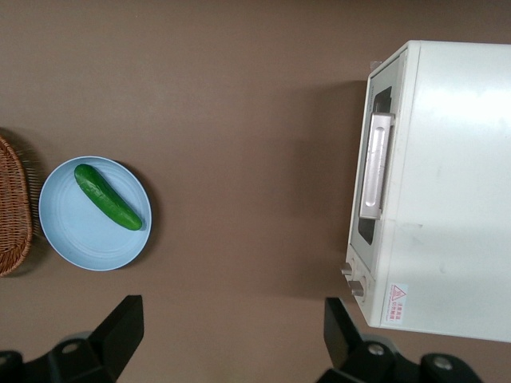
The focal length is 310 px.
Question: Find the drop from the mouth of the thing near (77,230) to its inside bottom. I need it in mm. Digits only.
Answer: 18

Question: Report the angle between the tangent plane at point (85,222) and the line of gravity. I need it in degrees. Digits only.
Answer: 89

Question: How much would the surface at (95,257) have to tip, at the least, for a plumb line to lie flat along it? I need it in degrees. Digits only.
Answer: 68

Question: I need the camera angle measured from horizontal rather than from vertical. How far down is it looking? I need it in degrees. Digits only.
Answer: 81

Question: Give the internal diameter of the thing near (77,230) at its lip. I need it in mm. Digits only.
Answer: 208

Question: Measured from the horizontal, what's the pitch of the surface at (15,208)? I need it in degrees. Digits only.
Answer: 4

